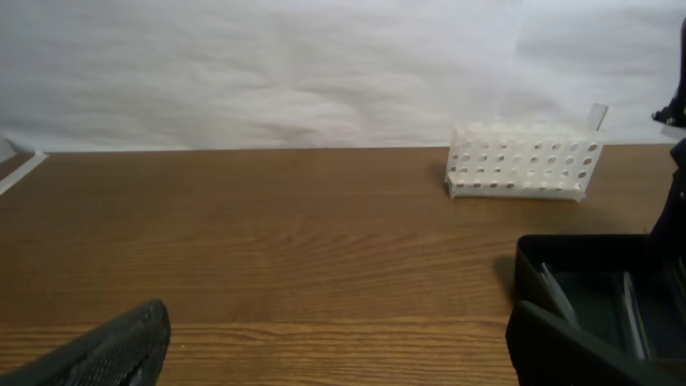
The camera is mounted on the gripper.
> how far left-right is the rack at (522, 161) relative to the hand
A) 23.3 centimeters left
B) 23.3 centimeters right
B
> Is the gripper to the left of the tray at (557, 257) in the image?
A) No
B) Yes
B
> would 20 centimeters of forward travel leave the gripper short of the rack
A) Yes
B) No
A
> Report the distance the tray lies ahead of the fingertips along the gripper's heading.
A) 12.3 centimeters
B) 21.2 centimeters
B
